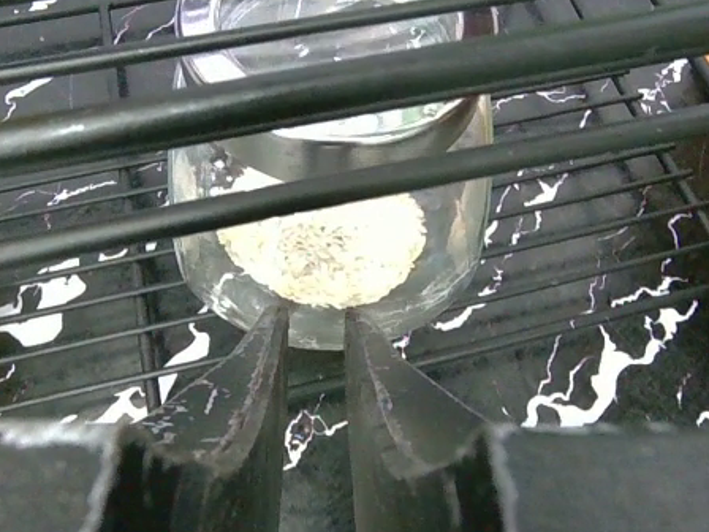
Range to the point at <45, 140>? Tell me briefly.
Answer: 2.3 inches.
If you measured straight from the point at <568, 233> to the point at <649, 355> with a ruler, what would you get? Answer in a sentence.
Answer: I'd say 2.1 inches.
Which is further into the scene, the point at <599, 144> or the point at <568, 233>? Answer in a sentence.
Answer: That would be the point at <568, 233>.
